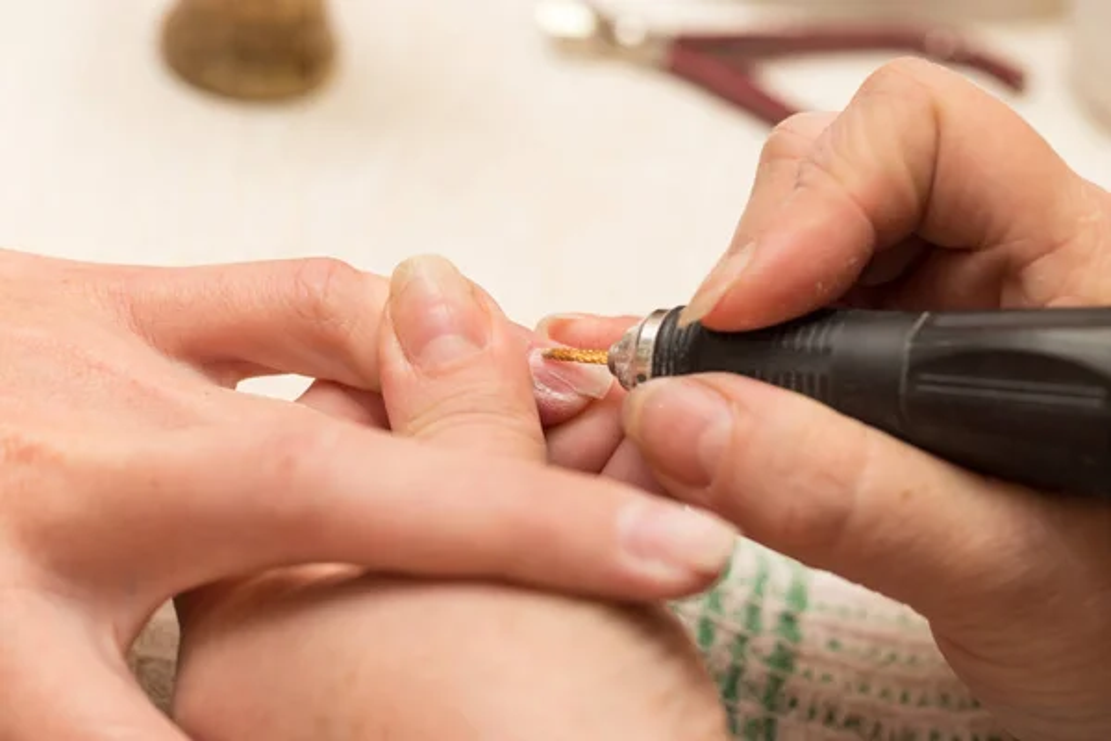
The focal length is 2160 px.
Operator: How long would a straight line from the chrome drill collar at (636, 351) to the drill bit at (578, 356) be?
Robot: 22 millimetres.
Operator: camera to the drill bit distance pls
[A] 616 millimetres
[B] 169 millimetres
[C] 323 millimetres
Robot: C
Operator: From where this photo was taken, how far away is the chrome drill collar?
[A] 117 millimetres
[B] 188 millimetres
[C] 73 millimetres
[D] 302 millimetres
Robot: D
